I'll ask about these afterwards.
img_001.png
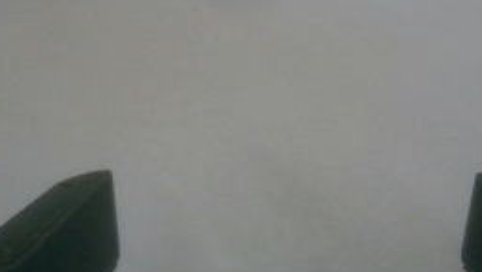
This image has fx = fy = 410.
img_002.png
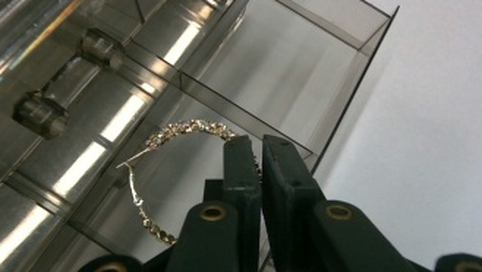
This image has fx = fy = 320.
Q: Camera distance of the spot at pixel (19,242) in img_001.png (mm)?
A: 61
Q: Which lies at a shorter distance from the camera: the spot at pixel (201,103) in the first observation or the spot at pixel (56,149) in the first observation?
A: spot at pixel (56,149) in the first observation
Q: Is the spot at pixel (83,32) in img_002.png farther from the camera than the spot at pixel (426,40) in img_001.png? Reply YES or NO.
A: NO.
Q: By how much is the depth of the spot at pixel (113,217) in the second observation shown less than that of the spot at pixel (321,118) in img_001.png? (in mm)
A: 25
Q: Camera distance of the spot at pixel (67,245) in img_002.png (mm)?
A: 151
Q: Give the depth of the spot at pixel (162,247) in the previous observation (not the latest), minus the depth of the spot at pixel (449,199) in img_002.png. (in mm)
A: -40
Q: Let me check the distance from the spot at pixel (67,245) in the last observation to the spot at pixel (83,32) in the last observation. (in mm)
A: 111
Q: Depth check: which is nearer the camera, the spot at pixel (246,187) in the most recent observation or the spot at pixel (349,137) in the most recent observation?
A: spot at pixel (246,187) in the most recent observation
